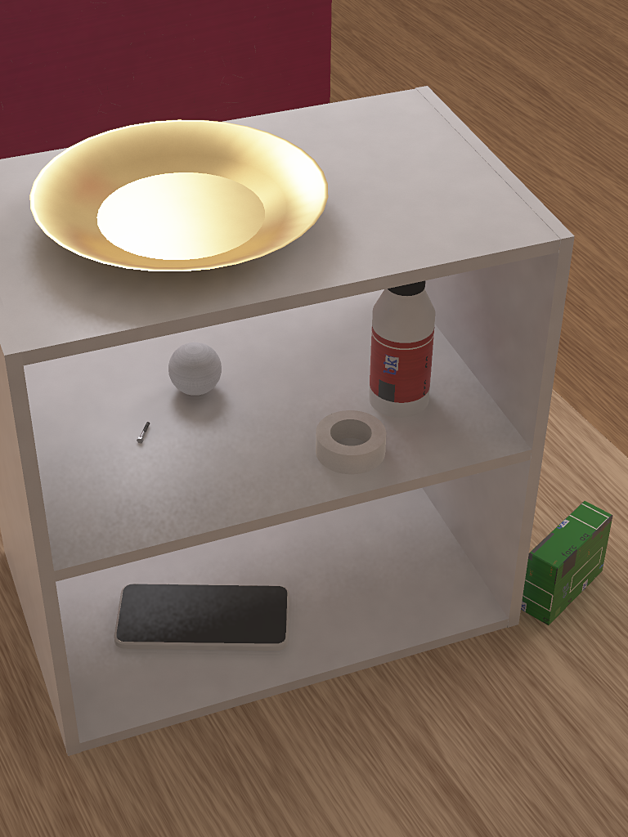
Question: Using depth, how far is the box @ 566,562 from the bottle @ 401,351 (metres)?
Answer: 0.250

Question: The spot at 116,221 or the phone @ 203,617, farther from camera?
Answer: phone @ 203,617

Question: From the camera's point of view, how much farther is the box @ 566,562 than the plate @ 178,195 (metres)?
Answer: 0.182

Question: Could you estimate how far the spot at 367,670 is from the camera (metres)?
Answer: 1.204

Question: How far is it from the plate @ 178,195 over to the spot at 165,338 (metres)?
Answer: 0.219

Question: Need depth of the bottle @ 401,351 from the camera. In metres, please.
Answer: 1.103

Question: How far is the phone @ 203,617 from the spot at 367,670 (metres)?
Answer: 0.147

